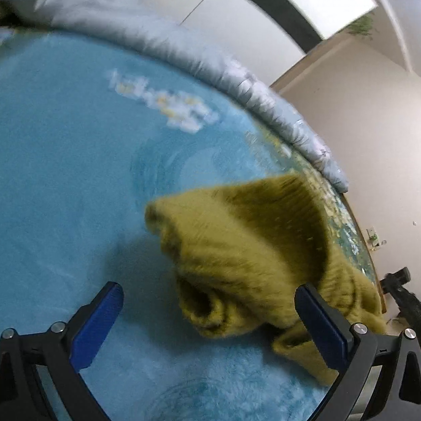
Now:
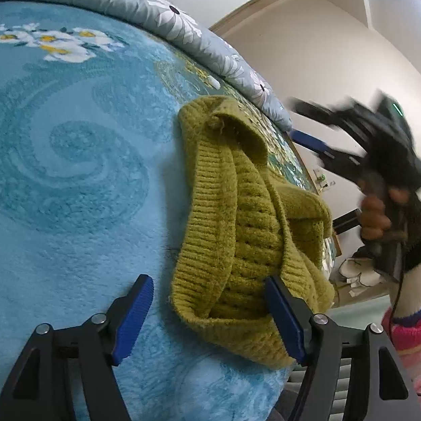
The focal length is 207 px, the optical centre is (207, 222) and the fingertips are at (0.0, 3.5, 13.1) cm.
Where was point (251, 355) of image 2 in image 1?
[311, 369]
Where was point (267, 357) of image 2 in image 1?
[321, 372]
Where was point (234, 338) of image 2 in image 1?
[304, 356]
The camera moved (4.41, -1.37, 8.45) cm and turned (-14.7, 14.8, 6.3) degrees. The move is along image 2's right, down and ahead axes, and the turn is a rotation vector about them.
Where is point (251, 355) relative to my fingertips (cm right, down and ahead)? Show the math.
Same point in image 1: (311, 369)
Lens distortion: too large to triangulate
Depth: about 13.0 cm
Right of the camera: about 3.4 cm
Down from the camera: about 10.1 cm
From the fingertips = (right, down, depth) - fingertips = (3.4, 10.1, 13.0) - (0.0, 3.5, 13.1) = (3.4, 6.6, -0.1) cm
Between the fingers? no
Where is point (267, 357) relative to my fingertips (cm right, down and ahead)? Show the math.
Same point in image 1: (321, 372)
Lens distortion: too large to triangulate
Depth: about 13.3 cm
Right of the camera: about 4.8 cm
Down from the camera: about 10.7 cm
From the fingertips = (right, down, depth) - fingertips = (4.8, 10.7, 13.3) - (0.0, 3.5, 13.1) = (4.8, 7.2, 0.2) cm
Between the fingers? no
